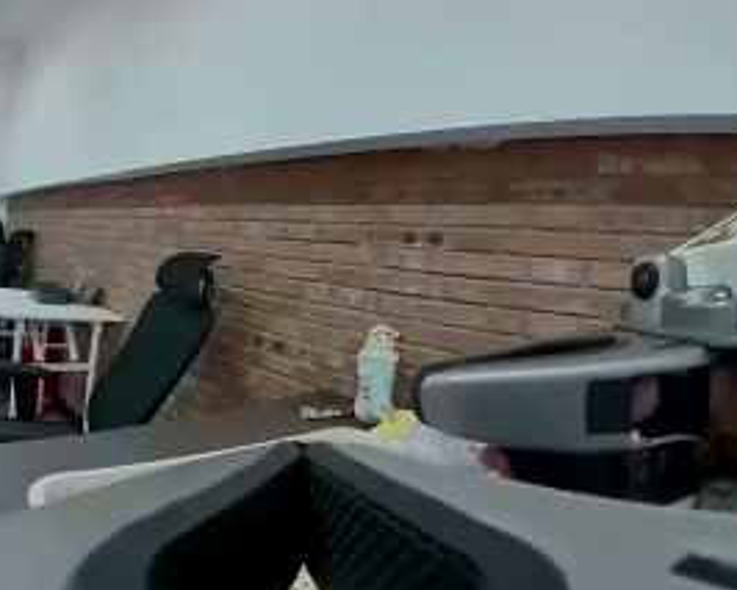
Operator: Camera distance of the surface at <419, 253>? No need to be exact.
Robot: roughly 1.07 metres
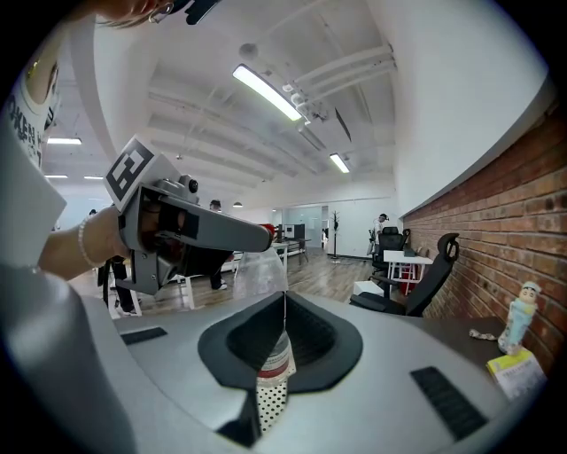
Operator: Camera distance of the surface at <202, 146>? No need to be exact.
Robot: roughly 3.52 metres
